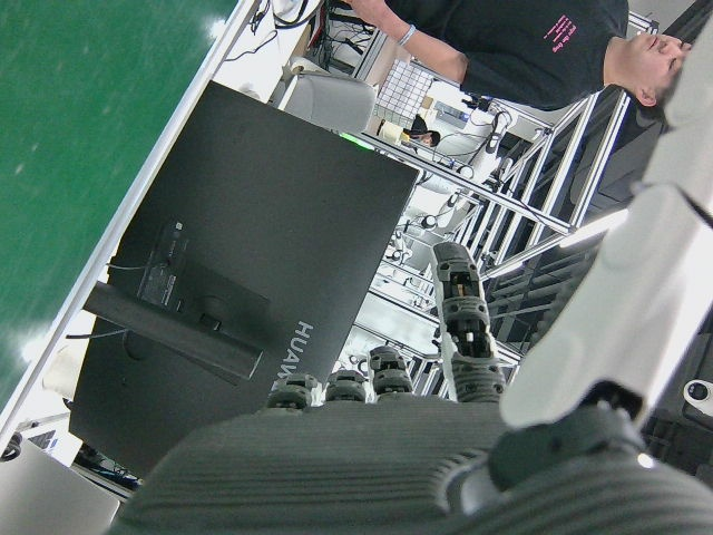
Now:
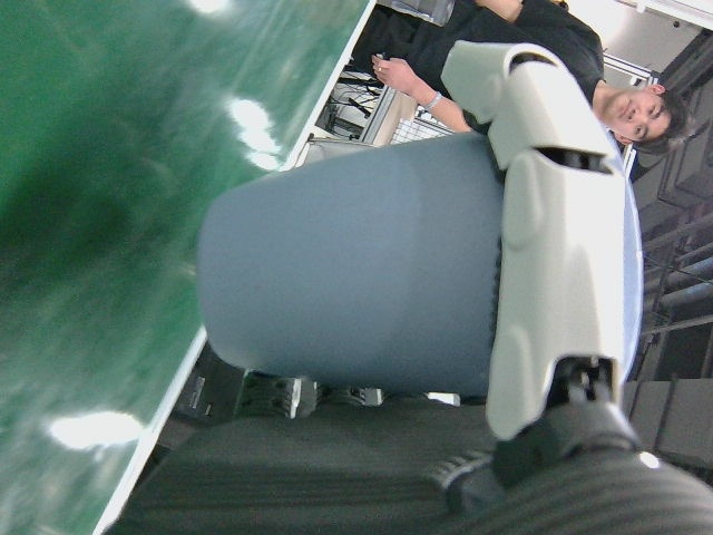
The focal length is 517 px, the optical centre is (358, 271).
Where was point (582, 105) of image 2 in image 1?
out of view
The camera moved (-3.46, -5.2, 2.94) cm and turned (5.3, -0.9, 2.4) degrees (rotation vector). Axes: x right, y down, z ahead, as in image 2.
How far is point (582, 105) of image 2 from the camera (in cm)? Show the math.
Same point in image 1: out of view, so can't triangulate
Depth by eye ≈ 9.7 cm
